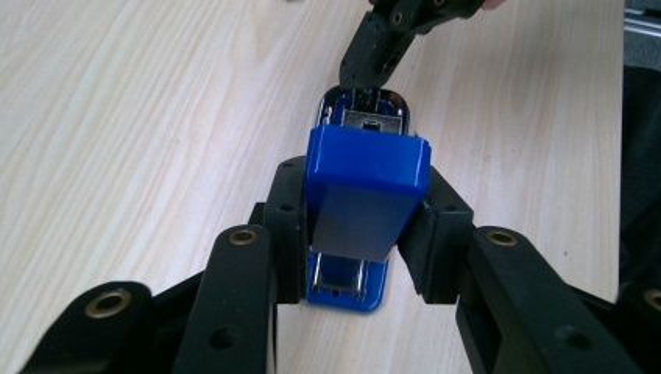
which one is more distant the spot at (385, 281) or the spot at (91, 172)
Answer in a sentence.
The spot at (91, 172) is farther.
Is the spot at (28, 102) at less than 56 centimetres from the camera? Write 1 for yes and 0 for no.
1
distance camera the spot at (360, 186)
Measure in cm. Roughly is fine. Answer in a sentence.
That's 8 centimetres.
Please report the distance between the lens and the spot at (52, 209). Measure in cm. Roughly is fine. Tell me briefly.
About 21 centimetres.
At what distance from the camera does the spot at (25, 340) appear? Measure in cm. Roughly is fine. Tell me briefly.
18 centimetres, roughly.
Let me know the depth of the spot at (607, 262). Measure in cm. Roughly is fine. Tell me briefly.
18 centimetres, roughly.
